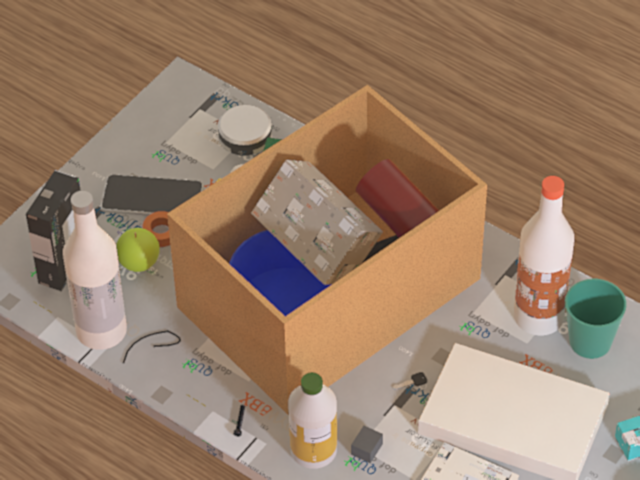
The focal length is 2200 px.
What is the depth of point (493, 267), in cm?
334.6
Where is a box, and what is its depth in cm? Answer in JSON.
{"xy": [52, 228], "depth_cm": 321.5}
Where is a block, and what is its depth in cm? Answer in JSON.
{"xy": [367, 444], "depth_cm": 311.5}
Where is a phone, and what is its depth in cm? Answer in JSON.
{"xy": [146, 194], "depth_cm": 343.5}
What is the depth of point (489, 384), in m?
3.167
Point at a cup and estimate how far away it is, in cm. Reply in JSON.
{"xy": [593, 316], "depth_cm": 325.7}
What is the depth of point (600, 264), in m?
4.365
